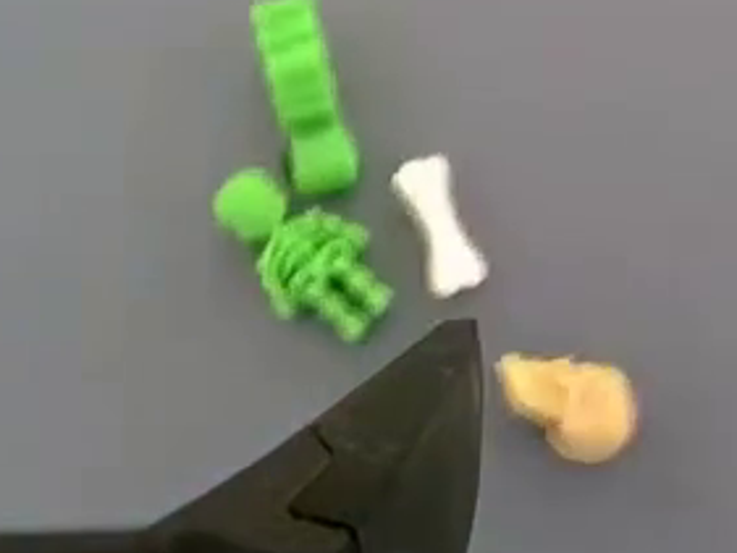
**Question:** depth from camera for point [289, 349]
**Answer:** Point [289, 349] sits about 15.6 centimeters away.

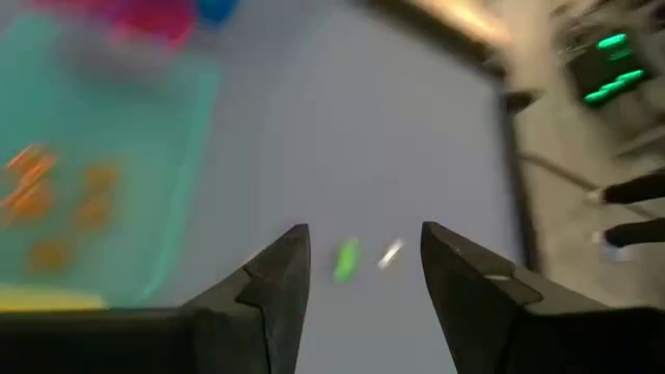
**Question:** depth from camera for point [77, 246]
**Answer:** Point [77, 246] sits about 23.5 centimeters away.

